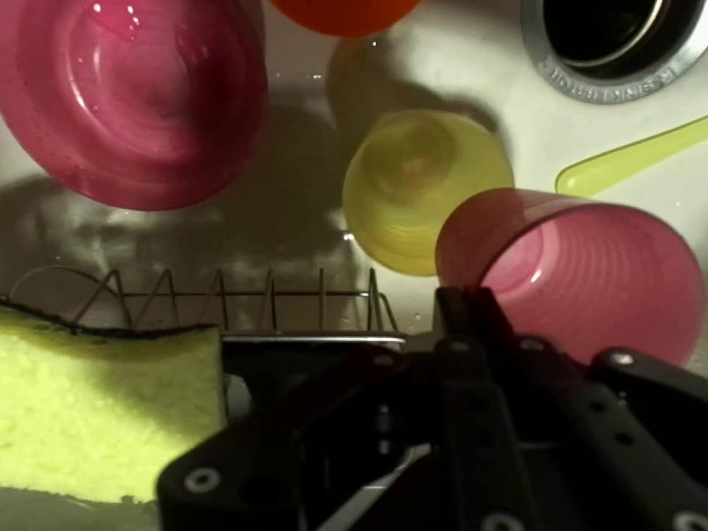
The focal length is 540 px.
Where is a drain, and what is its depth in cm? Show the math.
Location: (614, 89)
Endpoints: (526, 52), (705, 52)
Size in the image = 705 - 526 = 179 px
Actual size ≈ 10.0 cm
Distance = focal length * actual size / size in the image = 540 * 10.0 / 179 = 30.2 cm
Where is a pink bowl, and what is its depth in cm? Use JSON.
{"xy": [124, 147], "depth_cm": 29.4}
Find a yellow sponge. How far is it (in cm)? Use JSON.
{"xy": [56, 405], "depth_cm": 17.4}
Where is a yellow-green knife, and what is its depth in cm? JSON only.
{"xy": [683, 139], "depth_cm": 31.9}
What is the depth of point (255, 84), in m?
0.280
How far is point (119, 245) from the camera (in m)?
0.316
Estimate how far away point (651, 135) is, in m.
0.320
